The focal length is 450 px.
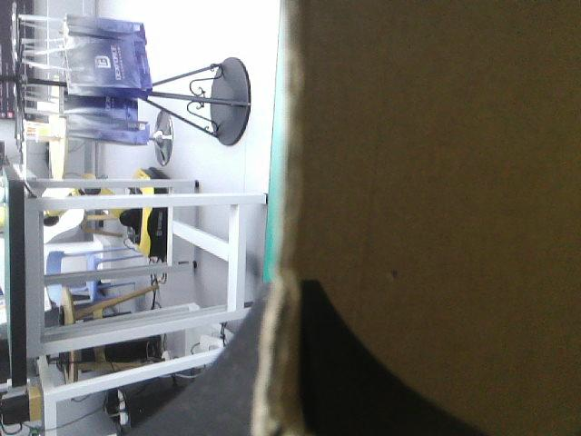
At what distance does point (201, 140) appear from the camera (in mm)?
2895

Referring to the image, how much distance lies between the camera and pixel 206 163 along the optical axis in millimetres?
2867

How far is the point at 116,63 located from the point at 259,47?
27.11 inches

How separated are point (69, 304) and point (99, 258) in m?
0.99

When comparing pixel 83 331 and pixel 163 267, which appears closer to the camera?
pixel 83 331

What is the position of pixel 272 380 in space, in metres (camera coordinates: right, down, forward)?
(-0.002, 0.031, 0.075)

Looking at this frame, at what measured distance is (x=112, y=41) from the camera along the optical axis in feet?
7.00

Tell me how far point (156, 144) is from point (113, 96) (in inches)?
55.38

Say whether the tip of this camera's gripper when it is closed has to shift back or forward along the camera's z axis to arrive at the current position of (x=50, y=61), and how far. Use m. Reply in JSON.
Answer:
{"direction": "forward", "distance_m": 1.934}

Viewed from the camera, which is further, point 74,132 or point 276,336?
point 74,132

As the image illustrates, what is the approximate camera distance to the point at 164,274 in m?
3.57

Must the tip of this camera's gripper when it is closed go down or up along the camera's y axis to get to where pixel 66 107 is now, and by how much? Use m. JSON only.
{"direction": "up", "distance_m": 0.450}

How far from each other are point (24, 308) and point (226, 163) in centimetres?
131.5

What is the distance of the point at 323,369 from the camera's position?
76 millimetres

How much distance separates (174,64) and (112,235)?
2264 mm

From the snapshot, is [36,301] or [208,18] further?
[208,18]

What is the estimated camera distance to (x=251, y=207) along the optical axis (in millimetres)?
2420

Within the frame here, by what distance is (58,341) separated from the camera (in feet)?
5.86

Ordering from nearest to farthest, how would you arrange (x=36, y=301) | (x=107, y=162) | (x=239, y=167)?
(x=36, y=301), (x=239, y=167), (x=107, y=162)

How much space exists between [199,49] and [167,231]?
1238 millimetres

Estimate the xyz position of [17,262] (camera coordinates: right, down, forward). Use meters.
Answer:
(-0.949, 0.234, 1.601)

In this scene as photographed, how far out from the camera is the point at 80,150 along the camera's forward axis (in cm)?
488.5

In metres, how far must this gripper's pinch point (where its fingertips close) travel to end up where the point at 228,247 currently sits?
2.36

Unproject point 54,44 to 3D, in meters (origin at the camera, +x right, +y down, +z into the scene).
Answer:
(-1.073, -0.704, 2.100)

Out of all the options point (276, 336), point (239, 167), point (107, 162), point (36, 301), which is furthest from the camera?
point (107, 162)

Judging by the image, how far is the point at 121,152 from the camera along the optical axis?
4.37 meters

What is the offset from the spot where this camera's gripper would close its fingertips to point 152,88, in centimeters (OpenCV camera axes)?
(-67.0, -56.5, 211.8)
